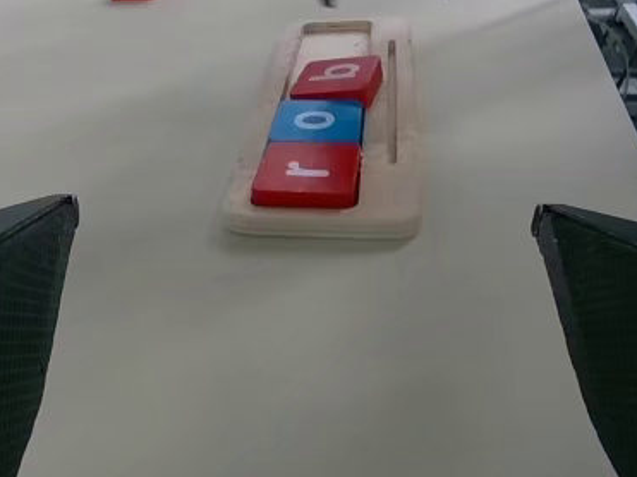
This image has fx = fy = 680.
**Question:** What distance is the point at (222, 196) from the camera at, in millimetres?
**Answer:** about 222 millimetres

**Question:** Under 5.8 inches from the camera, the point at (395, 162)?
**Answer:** no

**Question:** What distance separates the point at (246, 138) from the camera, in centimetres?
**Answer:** about 23.9 centimetres

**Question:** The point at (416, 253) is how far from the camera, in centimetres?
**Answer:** about 19.4 centimetres

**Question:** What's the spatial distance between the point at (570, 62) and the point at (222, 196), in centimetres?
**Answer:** about 16.2 centimetres

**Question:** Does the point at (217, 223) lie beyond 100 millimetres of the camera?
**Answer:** yes

